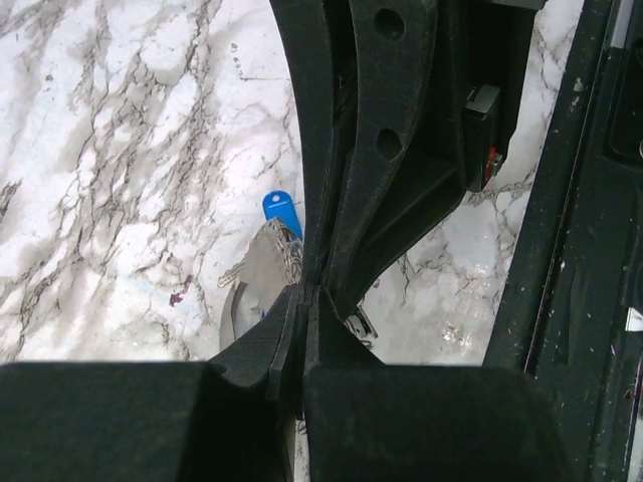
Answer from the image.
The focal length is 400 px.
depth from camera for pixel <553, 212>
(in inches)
11.3 in from the camera.
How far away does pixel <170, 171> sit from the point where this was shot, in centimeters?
The depth is 31.0 cm.
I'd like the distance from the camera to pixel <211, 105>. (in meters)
Pixel <211, 105> sits about 0.329 m away.
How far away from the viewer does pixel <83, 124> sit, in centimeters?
Looks like 32.9 cm.
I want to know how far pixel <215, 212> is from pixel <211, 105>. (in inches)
Best guess: 3.9 in.
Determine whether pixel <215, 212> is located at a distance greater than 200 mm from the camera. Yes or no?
Yes.
